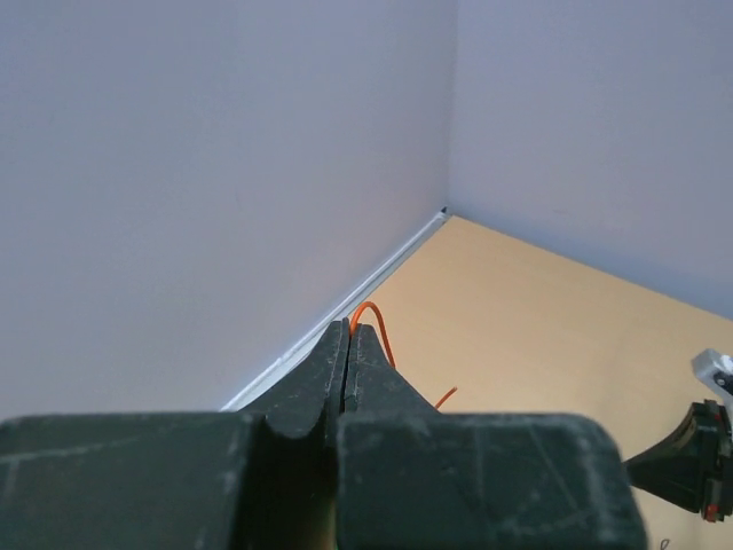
### Estimate how far from the lens the surface at <4, 180> is. [cm]
36.8 cm.

### Estimate how far from the lens the surface at <48, 406> is. [cm]
48.5 cm.

### Estimate how far from the lens the surface at <576, 17> is. [cm]
69.3 cm.

### Estimate how far from the lens the surface at <199, 355> is. [cm]
64.6 cm.

### Estimate how far from the lens the surface at <103, 187> is. [cm]
43.7 cm.

### Estimate how far from the lens the surface at <188, 277> is. [cm]
57.0 cm.

### I'm checking: the surface at <272, 215> further than 160 cm from the camera? Reply YES or NO.
NO

### Find the real distance, not the image one, between the surface at <188, 277> and the surface at <48, 406>. [cm]
About 20.4 cm, straight-line.

